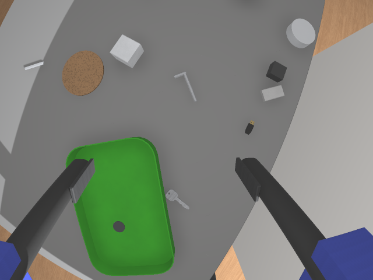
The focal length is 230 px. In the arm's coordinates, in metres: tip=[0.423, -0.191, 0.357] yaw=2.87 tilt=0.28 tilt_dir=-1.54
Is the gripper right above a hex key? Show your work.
Hex key: at (188, 84)
Spot straight below the gripper: (178, 141)
Error right in the image: about 0.021 m
Error up in the image: about 0.108 m
Image right, in the arm's axes = (cos(yaw), sin(yaw)) = (cos(2.87), sin(2.87)) = (-0.963, 0.268)
Image up, in the arm's axes = (-sin(yaw), cos(yaw)) = (-0.268, -0.963)
Move = error right * image right + error up * image up = 0.021 * (-0.963, 0.268) + 0.108 * (-0.268, -0.963) = (-0.049, -0.098) m
Target = tip + move = (0.423, -0.191) + (-0.049, -0.098) = (0.374, -0.289) m
Length of the move = sqrt((-0.049)^2 + (-0.098)^2) = 0.110 m
Lined up (within 0.02 m)? 0.110 >= 0.02, so no
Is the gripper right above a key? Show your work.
Key: at (174, 197)
Spot straight below the gripper: (178, 141)
Error right in the image: about -0.007 m
Error up in the image: about -0.108 m
Image right, in the arm's axes = (cos(yaw), sin(yaw)) = (cos(2.87), sin(2.87)) = (-0.963, 0.268)
Image up, in the arm's axes = (-sin(yaw), cos(yaw)) = (-0.268, -0.963)
Move = error right * image right + error up * image up = -0.007 * (-0.963, 0.268) + (-0.108) * (-0.268, -0.963) = (0.036, 0.102) m
Target = tip + move = (0.423, -0.191) + (0.036, 0.102) = (0.459, -0.089) m
Length of the move = sqrt(0.036^2 + 0.102^2) = 0.108 m
Lined up (within 0.02 m)? 0.108 >= 0.02, so no
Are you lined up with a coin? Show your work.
Coin: at (119, 226)
Spot straight below the gripper: (178, 141)
Error right in the image: about -0.122 m
Error up in the image: about -0.175 m
Image right, in the arm's axes = (cos(yaw), sin(yaw)) = (cos(2.87), sin(2.87)) = (-0.963, 0.268)
Image up, in the arm's axes = (-sin(yaw), cos(yaw)) = (-0.268, -0.963)
Move = error right * image right + error up * image up = -0.122 * (-0.963, 0.268) + (-0.175) * (-0.268, -0.963) = (0.164, 0.136) m
Target = tip + move = (0.423, -0.191) + (0.164, 0.136) = (0.587, -0.055) m
Length of the move = sqrt(0.164^2 + 0.136^2) = 0.213 m
Lined up (within 0.02 m)? 0.213 >= 0.02, so no
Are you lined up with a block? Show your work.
Block: at (127, 51)
Spot straight below the gripper: (178, 141)
Error right in the image: about -0.089 m
Error up in the image: about 0.165 m
Image right, in the arm's axes = (cos(yaw), sin(yaw)) = (cos(2.87), sin(2.87)) = (-0.963, 0.268)
Image up, in the arm's axes = (-sin(yaw), cos(yaw)) = (-0.268, -0.963)
Move = error right * image right + error up * image up = -0.089 * (-0.963, 0.268) + 0.165 * (-0.268, -0.963) = (0.041, -0.183) m
Target = tip + move = (0.423, -0.191) + (0.041, -0.183) = (0.464, -0.374) m
Length of the move = sqrt(0.041^2 + (-0.183)^2) = 0.188 m
Lined up (within 0.02 m)? 0.188 >= 0.02, so no
